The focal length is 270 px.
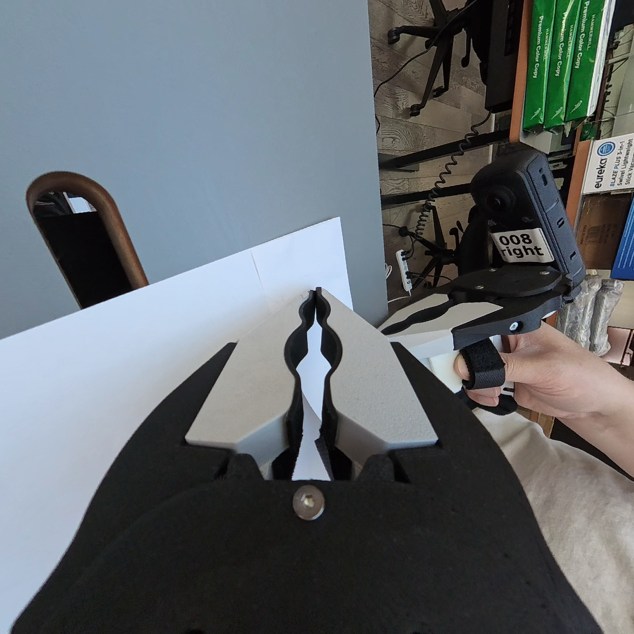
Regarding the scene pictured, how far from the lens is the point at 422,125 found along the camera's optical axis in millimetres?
1851

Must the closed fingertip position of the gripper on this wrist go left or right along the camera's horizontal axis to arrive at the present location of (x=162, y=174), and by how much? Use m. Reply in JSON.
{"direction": "left", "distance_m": 0.054}

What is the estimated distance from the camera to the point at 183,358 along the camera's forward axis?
0.109 meters

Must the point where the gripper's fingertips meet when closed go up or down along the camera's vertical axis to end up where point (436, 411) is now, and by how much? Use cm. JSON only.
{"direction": "down", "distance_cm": 4.0}

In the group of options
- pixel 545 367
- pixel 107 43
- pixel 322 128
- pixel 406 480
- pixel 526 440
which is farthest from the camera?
pixel 526 440

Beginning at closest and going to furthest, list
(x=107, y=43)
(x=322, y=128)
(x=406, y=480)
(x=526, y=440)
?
(x=406, y=480)
(x=107, y=43)
(x=322, y=128)
(x=526, y=440)

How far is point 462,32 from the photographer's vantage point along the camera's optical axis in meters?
1.979

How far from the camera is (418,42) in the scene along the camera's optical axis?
5.414ft

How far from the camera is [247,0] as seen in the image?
105mm

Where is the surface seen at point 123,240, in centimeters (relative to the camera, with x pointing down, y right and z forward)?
(-2.6, -6.6, 9.0)

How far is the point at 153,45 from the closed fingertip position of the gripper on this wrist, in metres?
0.113

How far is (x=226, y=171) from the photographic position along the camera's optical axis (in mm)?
110

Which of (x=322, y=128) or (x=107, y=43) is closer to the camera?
(x=107, y=43)

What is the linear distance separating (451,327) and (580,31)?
130.5cm

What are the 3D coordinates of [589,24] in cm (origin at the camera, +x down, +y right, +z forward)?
(-87.5, 81.6, 79.6)

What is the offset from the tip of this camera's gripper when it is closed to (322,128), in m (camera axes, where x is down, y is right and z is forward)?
(-0.086, 0.003, -0.011)

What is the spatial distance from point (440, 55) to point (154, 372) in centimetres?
221.5

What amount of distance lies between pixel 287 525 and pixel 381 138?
6.225 ft

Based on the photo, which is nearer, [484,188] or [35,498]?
[35,498]

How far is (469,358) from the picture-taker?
0.577ft

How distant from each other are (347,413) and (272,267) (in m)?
0.086

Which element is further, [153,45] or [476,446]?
[153,45]

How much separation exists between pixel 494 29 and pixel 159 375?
1546 mm

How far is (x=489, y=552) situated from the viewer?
44 millimetres

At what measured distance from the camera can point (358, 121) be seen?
6.31 inches

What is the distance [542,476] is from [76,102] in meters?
0.423

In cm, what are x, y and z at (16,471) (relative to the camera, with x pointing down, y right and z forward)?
(4.6, -9.0, 7.9)
